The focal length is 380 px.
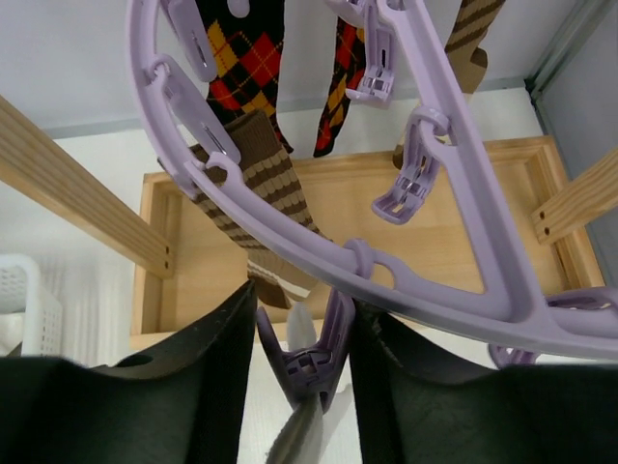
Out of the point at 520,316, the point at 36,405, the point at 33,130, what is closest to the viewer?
the point at 36,405

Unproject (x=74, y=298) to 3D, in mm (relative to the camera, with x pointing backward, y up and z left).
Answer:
(-520, -87, 325)

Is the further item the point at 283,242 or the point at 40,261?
the point at 40,261

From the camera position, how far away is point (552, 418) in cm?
3.2

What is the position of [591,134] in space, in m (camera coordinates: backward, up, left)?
(-0.544, 0.146, -0.411)

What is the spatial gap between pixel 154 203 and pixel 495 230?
0.487 meters

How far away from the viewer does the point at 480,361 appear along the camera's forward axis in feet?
1.531

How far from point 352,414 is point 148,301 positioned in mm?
288

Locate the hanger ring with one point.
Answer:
(291, 232)

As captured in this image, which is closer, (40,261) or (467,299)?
(467,299)

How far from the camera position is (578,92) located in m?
0.563

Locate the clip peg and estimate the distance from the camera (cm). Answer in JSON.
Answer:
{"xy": [309, 362], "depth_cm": 12.9}

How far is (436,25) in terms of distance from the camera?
1.701 feet

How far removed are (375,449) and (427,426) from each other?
0.035 meters

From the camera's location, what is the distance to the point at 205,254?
52.9 cm

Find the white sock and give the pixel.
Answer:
(300, 434)

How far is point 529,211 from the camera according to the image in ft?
1.734

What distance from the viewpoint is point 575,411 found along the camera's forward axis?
0.105ft

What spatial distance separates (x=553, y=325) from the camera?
3.91 inches

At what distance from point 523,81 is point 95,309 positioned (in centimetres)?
75.3
